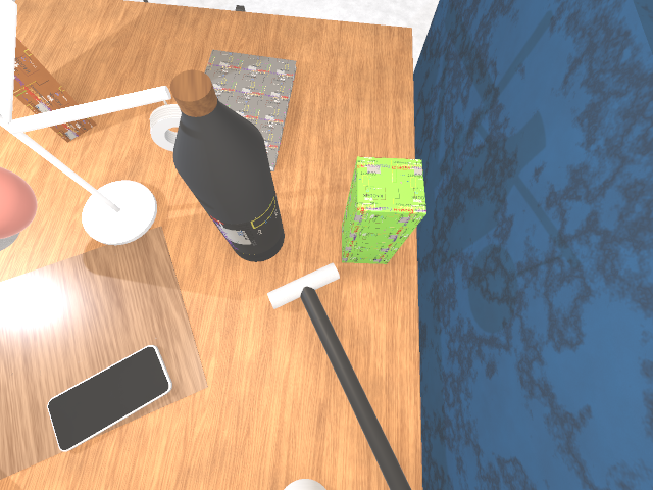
hey which is further back, the box @ column 382, row 208 or the phone @ column 108, row 397
a. the box
b. the phone
Answer: b.
I'd like the distance from the camera to the spot at column 277, row 133.
a. 1.752 meters
b. 0.580 meters
c. 0.839 meters
d. 1.212 meters
Answer: b.
How far away from the viewer does the bottle @ column 227, row 168 sit?
a. 0.285 meters
b. 0.179 meters
Answer: a.
Pick the nearer of the spot at column 0, row 187 and the hammer @ column 343, row 368.
a. the spot at column 0, row 187
b. the hammer @ column 343, row 368
Answer: a.
Depth of the spot at column 37, row 97 from the viewer?
a. 0.250 meters
b. 0.971 meters
c. 0.492 meters
d. 0.127 meters
Answer: c.
does the spot at column 520, row 349 exceed 0.2 meters in distance from the camera
a. Yes
b. No
Answer: a.
How far back from the lens is the spot at column 178, row 268?
a. 0.506 meters
b. 0.269 meters
Answer: a.
how far away is the spot at column 434, row 374 from the camera in this shot
a. 0.209 meters
b. 0.330 meters
c. 0.521 meters
d. 0.133 meters
Answer: c.
